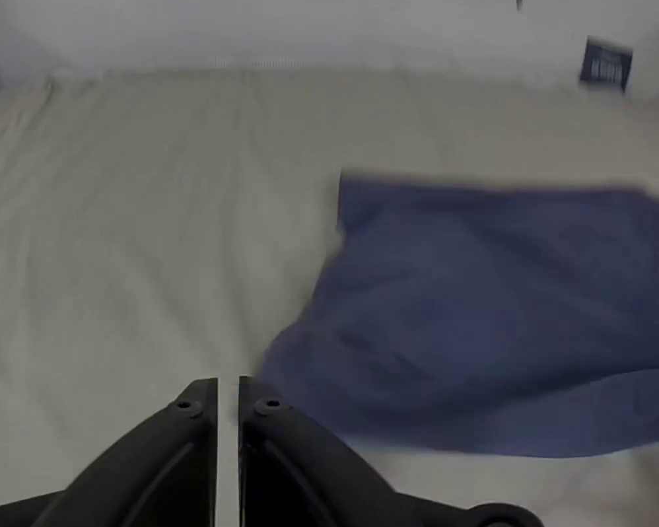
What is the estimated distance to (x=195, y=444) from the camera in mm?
78

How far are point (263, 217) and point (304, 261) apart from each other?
2.60 inches

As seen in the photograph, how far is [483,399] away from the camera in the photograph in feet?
0.825

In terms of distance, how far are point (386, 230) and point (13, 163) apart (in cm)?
52.5

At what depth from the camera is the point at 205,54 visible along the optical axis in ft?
2.083

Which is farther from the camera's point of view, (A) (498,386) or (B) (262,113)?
(B) (262,113)

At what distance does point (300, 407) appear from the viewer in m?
0.244

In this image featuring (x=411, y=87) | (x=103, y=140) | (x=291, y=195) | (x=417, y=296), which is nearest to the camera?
(x=417, y=296)

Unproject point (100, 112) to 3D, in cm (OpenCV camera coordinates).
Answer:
(-35.9, -24.2, 48.8)

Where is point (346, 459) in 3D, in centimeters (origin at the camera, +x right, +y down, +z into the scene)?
(0.6, 4.2, 7.5)

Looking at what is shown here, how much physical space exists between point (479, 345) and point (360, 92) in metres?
0.395

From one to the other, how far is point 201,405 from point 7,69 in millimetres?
1429

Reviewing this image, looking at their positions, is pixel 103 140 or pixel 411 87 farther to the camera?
pixel 411 87

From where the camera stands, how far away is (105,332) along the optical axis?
26.3cm

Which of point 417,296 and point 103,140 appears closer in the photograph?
point 417,296

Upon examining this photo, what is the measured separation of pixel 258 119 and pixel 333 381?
1.169 feet

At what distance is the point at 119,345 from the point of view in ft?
0.850

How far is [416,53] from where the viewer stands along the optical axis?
0.631m

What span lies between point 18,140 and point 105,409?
1.675ft

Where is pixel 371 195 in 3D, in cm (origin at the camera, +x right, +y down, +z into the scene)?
(4.2, -6.5, 36.8)

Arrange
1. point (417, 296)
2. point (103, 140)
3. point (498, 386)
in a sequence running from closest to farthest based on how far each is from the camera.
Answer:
1. point (498, 386)
2. point (417, 296)
3. point (103, 140)

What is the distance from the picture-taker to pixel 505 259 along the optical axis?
0.327 metres

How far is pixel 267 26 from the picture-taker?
77.6 cm
